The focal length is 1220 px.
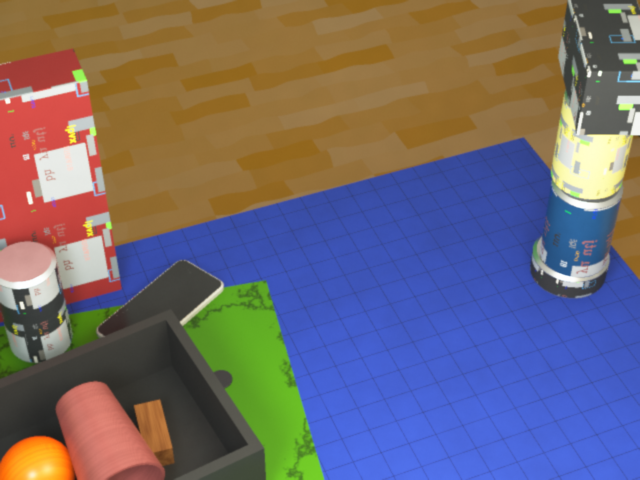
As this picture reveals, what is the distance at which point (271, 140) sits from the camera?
2.797 metres

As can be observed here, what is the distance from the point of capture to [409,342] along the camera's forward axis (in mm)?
1309

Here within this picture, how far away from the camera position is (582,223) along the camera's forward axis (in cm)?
126.8

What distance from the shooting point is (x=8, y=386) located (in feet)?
3.847

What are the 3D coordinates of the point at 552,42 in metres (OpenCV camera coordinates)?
(0.585, -0.497, 3.072)

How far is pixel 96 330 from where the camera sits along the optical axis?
131.2cm

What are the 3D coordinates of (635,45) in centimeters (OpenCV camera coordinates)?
(29.4, -18.1, 113.5)

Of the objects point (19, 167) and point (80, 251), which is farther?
point (80, 251)

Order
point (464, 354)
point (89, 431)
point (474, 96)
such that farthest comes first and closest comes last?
point (474, 96) > point (464, 354) > point (89, 431)

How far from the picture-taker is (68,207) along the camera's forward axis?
4.122 ft

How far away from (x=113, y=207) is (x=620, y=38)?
166.5 cm

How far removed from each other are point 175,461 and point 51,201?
0.292 metres

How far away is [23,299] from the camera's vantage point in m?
1.215

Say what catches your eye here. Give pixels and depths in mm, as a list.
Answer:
- block [155,430]: 1191 mm
- phone [167,293]: 1348 mm

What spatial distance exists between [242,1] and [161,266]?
1.930m

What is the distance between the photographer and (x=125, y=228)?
8.495 feet

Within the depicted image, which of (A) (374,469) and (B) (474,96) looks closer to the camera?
(A) (374,469)

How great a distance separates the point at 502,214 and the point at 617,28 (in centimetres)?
34.9
